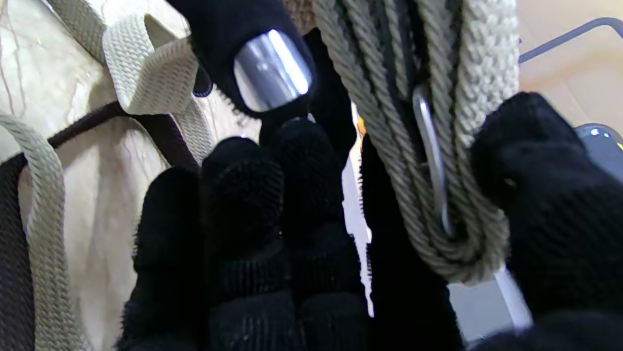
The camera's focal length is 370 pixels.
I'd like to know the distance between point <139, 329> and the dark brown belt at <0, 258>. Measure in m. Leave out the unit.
0.159
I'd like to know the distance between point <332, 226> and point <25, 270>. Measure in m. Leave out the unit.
0.191
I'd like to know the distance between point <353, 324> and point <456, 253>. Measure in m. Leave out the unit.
0.033
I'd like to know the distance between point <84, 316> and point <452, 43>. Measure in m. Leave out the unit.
0.261
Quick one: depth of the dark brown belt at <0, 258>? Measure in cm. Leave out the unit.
19.5
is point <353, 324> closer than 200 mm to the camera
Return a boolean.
true
